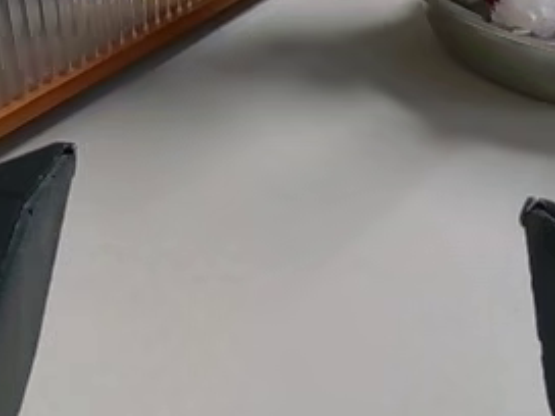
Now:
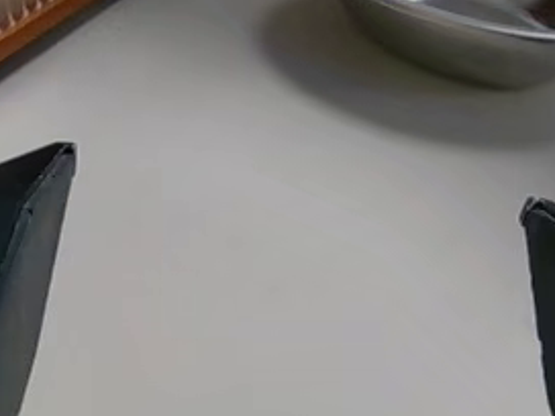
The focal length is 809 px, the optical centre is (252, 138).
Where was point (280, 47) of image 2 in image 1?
[376, 64]
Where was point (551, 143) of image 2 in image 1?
out of view
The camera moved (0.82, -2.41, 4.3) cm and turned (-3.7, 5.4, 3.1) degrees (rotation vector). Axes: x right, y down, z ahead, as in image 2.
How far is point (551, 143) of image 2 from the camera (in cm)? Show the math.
Match in image 1: out of view, so can't triangulate
Depth: about 29.5 cm
